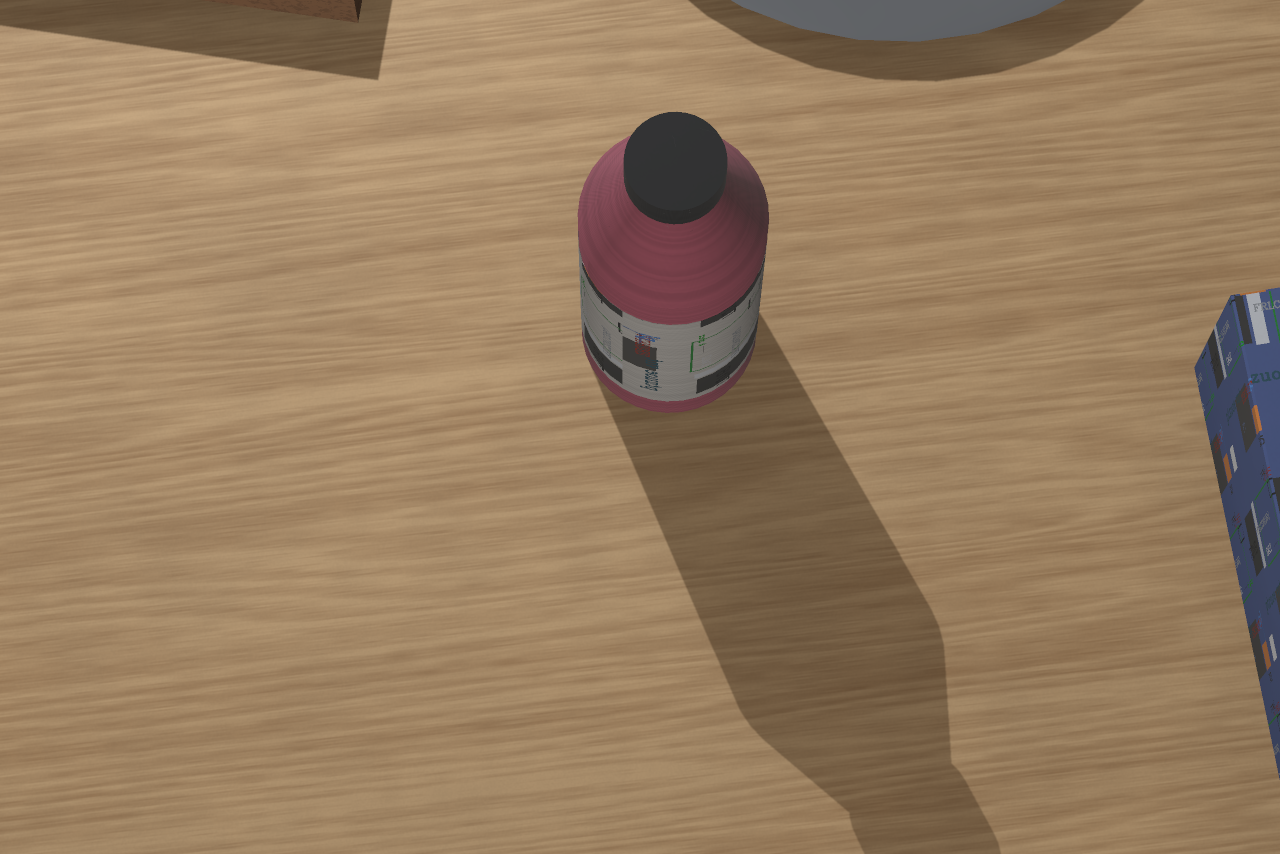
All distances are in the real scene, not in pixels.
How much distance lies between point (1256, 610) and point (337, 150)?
0.34 metres

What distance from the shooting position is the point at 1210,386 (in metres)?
1.33

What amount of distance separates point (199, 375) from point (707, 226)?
0.22 meters

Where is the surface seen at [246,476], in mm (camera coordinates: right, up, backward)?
(-128, -16, -1340)

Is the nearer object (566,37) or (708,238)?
(708,238)

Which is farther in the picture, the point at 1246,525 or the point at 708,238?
the point at 1246,525

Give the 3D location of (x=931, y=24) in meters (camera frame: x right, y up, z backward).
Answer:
(0.097, 0.134, -1.366)

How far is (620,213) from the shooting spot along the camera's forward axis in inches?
47.62

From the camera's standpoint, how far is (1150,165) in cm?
136.8

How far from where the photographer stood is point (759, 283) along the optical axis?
4.156 feet

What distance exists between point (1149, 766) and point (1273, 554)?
92mm

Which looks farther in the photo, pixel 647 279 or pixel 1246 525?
pixel 1246 525

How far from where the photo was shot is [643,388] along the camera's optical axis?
1.32m

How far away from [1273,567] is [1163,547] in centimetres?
7.1

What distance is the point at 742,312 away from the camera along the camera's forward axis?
49.89 inches

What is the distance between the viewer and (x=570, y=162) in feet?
4.49

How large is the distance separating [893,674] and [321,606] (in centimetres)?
18.6

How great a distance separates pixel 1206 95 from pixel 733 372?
0.622ft

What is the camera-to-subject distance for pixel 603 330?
4.217 feet

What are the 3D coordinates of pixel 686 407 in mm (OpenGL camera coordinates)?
(15, 6, -1342)

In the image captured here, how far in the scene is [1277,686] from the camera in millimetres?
1294
